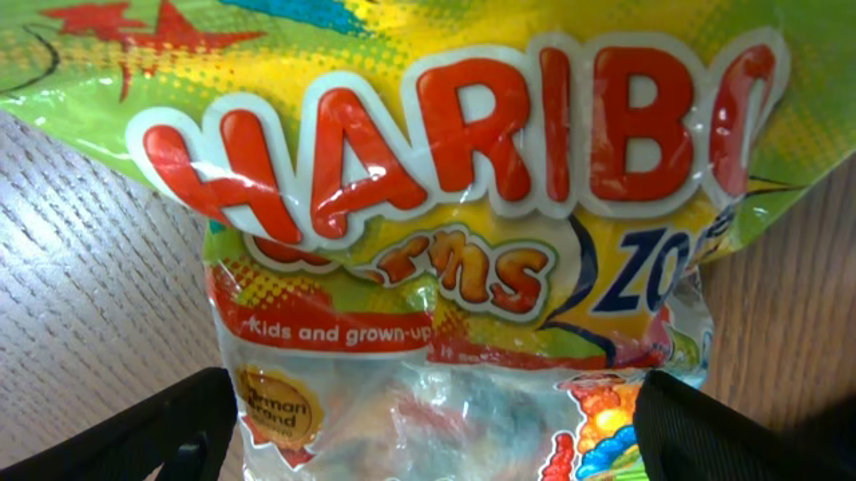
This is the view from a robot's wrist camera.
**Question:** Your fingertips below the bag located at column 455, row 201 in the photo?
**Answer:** yes

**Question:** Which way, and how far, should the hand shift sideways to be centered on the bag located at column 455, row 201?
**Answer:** right by 0.5 centimetres

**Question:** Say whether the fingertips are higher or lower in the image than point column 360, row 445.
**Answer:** higher

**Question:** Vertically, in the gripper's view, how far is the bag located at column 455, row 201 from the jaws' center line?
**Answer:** up by 4.7 centimetres

